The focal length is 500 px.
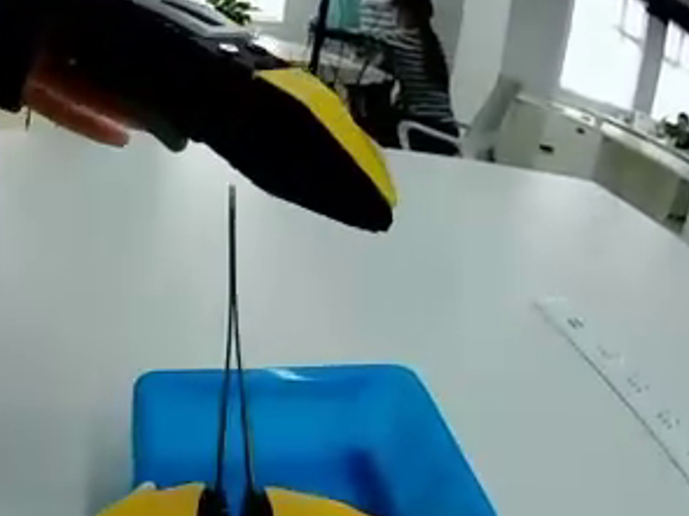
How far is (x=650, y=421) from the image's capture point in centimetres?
30.3

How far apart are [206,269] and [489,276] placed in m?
0.260

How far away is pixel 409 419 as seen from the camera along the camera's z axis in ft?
0.685

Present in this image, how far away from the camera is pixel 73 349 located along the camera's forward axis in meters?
0.246

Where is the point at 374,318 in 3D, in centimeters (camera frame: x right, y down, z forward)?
(2.2, 4.2, 34.8)

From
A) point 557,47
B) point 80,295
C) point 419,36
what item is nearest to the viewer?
point 80,295

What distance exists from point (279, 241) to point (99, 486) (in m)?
0.276

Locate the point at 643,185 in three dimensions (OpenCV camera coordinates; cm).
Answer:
(190.8, -44.5, 267.2)

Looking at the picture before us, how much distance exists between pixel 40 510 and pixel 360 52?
2270 mm

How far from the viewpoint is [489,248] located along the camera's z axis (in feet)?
1.687

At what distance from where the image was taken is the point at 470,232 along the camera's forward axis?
1.798 ft

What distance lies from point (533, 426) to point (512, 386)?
3.6cm

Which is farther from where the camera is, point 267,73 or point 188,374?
point 188,374

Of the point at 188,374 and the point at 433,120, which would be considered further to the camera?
the point at 433,120

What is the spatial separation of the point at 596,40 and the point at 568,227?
5.193 m

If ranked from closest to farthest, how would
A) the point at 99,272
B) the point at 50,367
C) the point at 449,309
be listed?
the point at 50,367, the point at 99,272, the point at 449,309

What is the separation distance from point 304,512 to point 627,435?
29.1cm

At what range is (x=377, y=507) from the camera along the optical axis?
0.203 metres

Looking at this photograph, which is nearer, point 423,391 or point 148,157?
point 423,391

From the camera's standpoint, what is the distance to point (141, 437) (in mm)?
153

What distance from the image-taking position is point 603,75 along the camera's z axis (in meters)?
4.763

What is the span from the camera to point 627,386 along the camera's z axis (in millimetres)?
338

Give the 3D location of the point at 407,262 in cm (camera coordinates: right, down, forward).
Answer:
(5.7, 0.4, 44.1)
